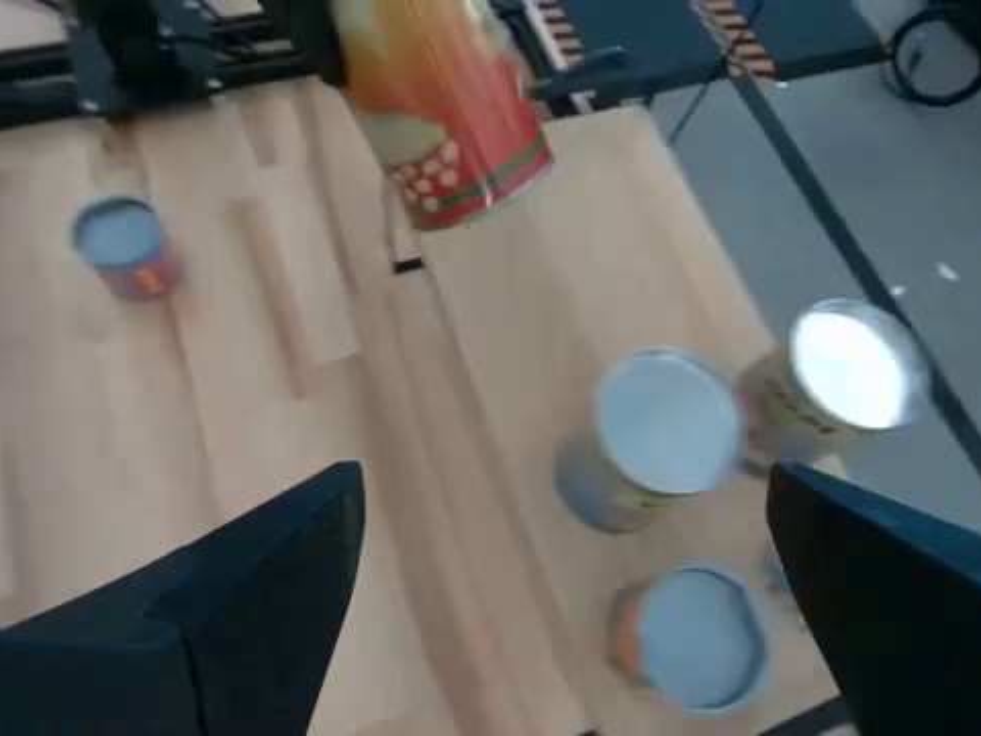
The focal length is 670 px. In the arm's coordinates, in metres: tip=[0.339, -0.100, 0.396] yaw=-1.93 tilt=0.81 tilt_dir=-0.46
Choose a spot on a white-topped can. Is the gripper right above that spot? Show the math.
White-topped can: pixel (834, 389)
Spot straight below the gripper: (468, 646)
Gap right in the image ≈ 0.159 m
Gap up in the image ≈ 0.099 m
Image right, in the arm's axes = (cos(yaw), sin(yaw)) = (cos(-1.93), sin(-1.93)) = (-0.352, -0.936)
Image up, in the arm's axes = (-sin(yaw), cos(yaw)) = (0.936, -0.352)
Move = gap right × image right + gap up × image up = 0.159 × (-0.352, -0.936) + 0.099 × (0.936, -0.352) = (0.037, -0.184) m
New position = tip + move = (0.339, -0.100) + (0.037, -0.184) = (0.376, -0.284) m
Distance to move = √(0.037² + (-0.184)²) = 0.188 m
Lined up (within 0.02 m)? 0.188 ≥ 0.02, so no
